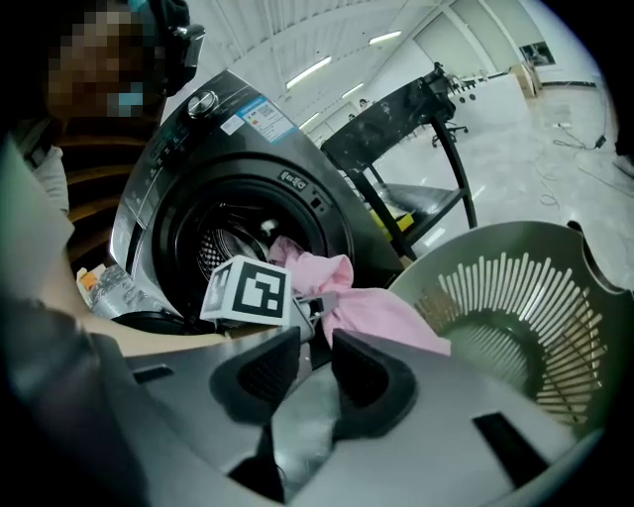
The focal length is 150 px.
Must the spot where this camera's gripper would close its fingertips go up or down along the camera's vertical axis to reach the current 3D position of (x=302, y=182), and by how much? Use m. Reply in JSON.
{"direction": "up", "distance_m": 0.198}

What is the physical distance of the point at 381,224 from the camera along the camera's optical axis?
0.634 m

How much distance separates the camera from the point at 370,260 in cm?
38.7

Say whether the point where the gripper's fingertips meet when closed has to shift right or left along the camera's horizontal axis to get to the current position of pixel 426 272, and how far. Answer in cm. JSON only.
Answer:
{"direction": "right", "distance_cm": 18.5}

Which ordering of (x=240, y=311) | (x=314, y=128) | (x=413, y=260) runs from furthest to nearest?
(x=314, y=128) → (x=413, y=260) → (x=240, y=311)

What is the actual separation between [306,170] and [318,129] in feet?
16.545

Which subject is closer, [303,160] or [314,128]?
[303,160]

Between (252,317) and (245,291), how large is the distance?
0.080ft

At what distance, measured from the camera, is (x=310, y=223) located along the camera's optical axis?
0.323 metres

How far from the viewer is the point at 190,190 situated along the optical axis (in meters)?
0.234

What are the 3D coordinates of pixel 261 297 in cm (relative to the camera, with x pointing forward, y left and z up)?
(13.4, 5.6, -4.2)

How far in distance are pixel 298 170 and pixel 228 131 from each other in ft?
0.527

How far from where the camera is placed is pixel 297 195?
0.970 ft

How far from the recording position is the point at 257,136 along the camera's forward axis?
227 millimetres

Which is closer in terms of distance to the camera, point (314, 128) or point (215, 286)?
point (215, 286)

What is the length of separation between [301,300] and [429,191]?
896mm

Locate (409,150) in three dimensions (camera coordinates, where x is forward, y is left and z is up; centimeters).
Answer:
(241.6, -182.8, 211.9)

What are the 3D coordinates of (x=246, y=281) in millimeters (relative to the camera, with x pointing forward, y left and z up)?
(132, 70, -27)

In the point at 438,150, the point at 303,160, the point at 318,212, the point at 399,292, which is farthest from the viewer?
the point at 438,150

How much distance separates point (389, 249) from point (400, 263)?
0.077m

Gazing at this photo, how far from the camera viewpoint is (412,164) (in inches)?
77.22

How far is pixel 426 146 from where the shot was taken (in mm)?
2025

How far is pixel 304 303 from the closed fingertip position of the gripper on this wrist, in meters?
0.079

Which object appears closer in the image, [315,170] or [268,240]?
[315,170]

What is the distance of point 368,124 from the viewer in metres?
0.365

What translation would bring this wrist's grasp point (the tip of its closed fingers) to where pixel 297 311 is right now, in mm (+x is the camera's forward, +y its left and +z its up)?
(54, 18, -11)

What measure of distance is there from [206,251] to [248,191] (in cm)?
46.4
